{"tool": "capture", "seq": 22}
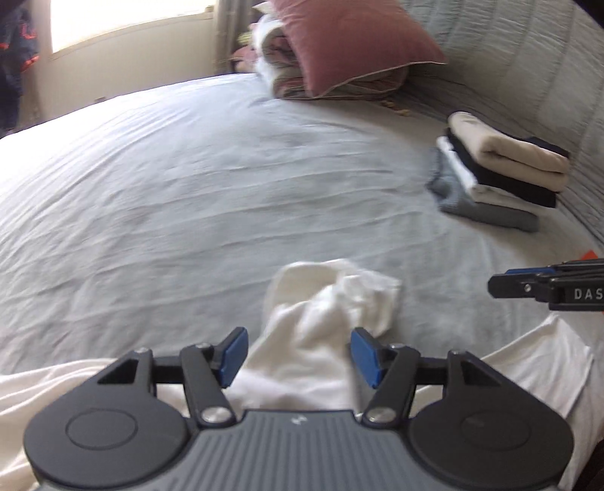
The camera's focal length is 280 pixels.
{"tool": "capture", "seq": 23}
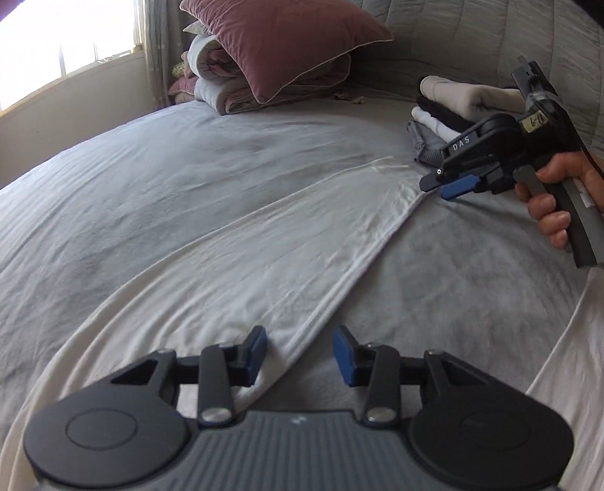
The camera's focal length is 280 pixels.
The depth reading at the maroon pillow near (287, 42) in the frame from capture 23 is 533 millimetres.
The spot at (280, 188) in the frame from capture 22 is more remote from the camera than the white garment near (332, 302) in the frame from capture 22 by 156 millimetres.
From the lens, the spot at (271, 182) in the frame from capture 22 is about 401 millimetres away.
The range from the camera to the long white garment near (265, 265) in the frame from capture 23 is 223 millimetres.
